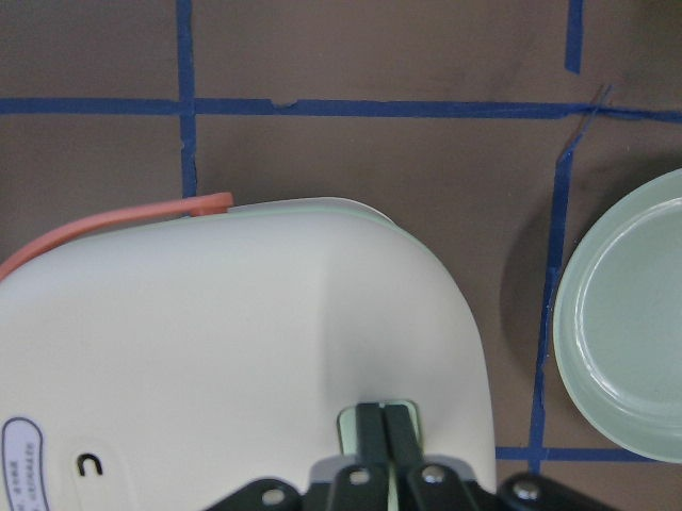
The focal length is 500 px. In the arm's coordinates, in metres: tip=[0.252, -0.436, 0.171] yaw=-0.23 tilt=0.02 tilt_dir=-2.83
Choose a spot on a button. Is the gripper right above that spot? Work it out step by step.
Button: pixel (350, 428)
Where the gripper would land: (364, 307)
Offset right in the picture ≈ -0.009 m
Offset up in the picture ≈ 0.005 m (measured in the arm's xy plane; from this camera angle, the point appears below the landing spot)
Picture right, in the arm's axes = (cos(yaw), sin(yaw)) = (cos(-0.23), sin(-0.23)) = (0.974, -0.228)
Picture up, in the arm's axes = (-sin(yaw), cos(yaw)) = (0.228, 0.974)
Move = offset right * picture right + offset up * picture up = -0.009 * (0.974, -0.228) + 0.005 * (0.228, 0.974) = (-0.008, 0.007) m
New position = tip + move = (0.252, -0.436) + (-0.008, 0.007) = (0.244, -0.429) m
Distance to move = sqrt((-0.008)^2 + 0.007^2) = 0.011 m
Lined up (within 0.02 m)? 0.011 < 0.02, so yes
